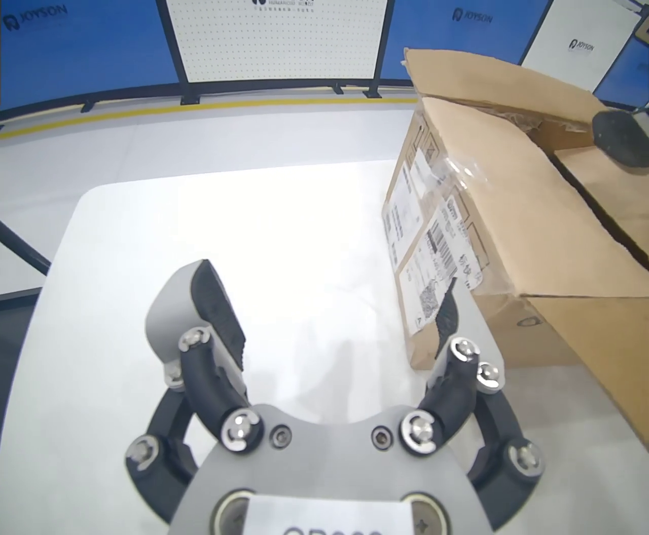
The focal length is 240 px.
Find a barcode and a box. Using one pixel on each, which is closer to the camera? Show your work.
Barcode: at (429, 300), depth ≈ 20.9 cm
Box: at (474, 195), depth ≈ 15.8 cm
Depths: 15.8 < 20.9
Closer to the camera: box
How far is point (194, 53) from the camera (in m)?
1.589
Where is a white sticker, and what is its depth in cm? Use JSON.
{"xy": [280, 515], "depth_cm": 4.6}
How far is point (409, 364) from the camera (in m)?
0.249
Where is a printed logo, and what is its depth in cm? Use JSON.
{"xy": [458, 13], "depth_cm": 177.9}
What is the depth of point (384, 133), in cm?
174.5
